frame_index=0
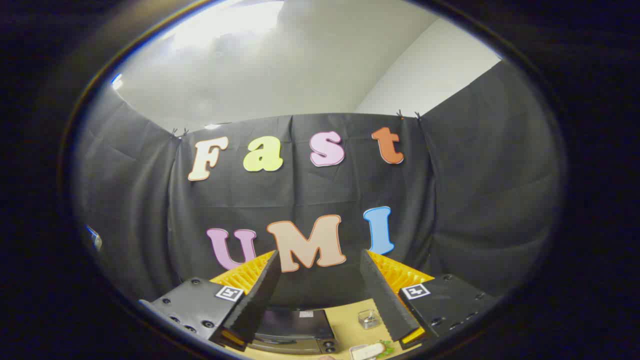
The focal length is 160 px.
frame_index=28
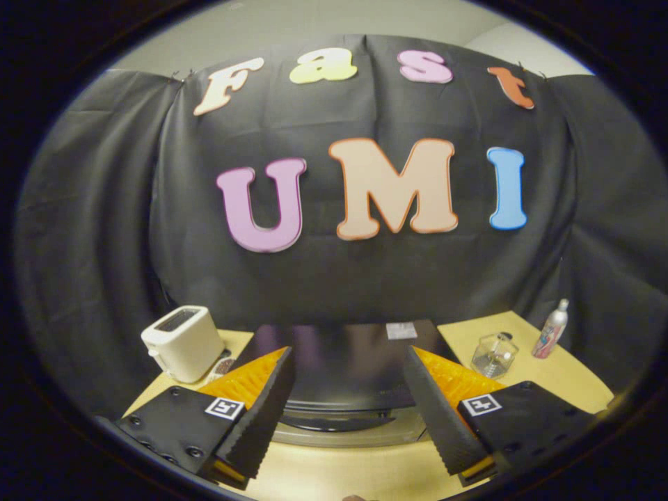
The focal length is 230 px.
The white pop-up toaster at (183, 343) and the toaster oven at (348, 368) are 0.39 m apart.
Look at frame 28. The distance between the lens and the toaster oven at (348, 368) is 0.28 m.
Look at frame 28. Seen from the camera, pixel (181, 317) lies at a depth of 0.49 m.
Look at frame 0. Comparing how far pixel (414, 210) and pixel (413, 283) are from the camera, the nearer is pixel (413, 283).
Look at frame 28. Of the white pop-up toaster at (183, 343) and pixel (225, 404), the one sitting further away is the white pop-up toaster at (183, 343).
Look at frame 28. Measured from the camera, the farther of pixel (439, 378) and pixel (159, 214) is pixel (159, 214).
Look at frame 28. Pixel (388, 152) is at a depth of 0.58 m.
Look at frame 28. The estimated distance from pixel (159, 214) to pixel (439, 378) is 0.94 m.
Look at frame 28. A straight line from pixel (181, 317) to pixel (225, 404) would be 0.59 m long.
